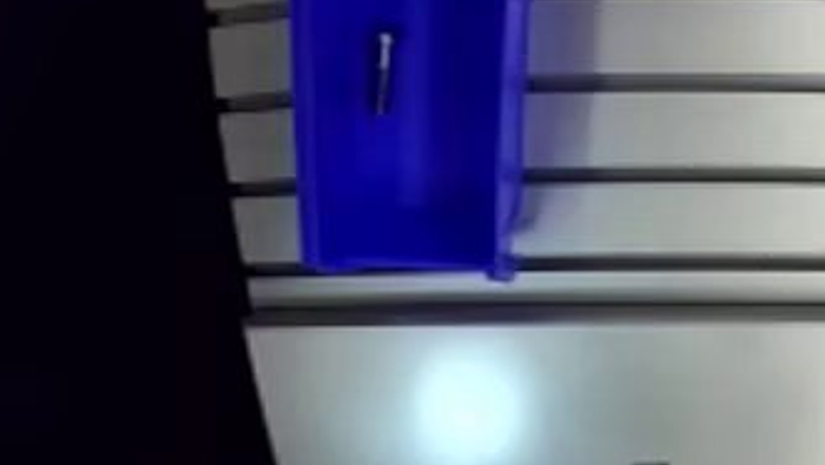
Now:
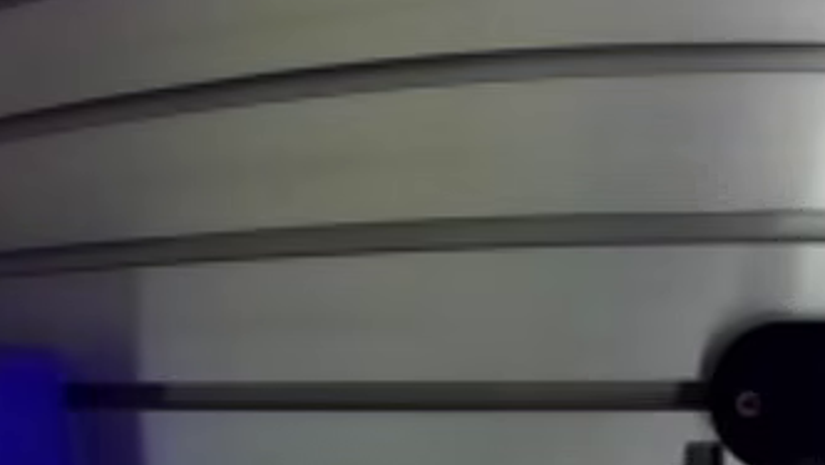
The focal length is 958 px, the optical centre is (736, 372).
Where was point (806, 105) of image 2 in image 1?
out of view
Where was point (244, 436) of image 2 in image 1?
[686, 13]
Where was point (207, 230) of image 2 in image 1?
out of view
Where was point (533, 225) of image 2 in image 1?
out of view
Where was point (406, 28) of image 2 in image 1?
out of view
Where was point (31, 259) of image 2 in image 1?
out of view
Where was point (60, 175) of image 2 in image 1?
out of view
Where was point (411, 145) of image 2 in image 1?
out of view
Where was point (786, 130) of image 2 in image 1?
out of view
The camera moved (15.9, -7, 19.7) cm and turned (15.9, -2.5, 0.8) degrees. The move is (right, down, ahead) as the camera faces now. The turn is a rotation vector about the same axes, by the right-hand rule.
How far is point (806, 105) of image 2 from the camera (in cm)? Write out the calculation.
In image 1: out of view, so can't triangulate
Depth ≈ 26.9 cm
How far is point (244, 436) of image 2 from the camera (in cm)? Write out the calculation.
In image 1: (686, 13)
Lens distortion: too large to triangulate
Depth ≈ 29.1 cm
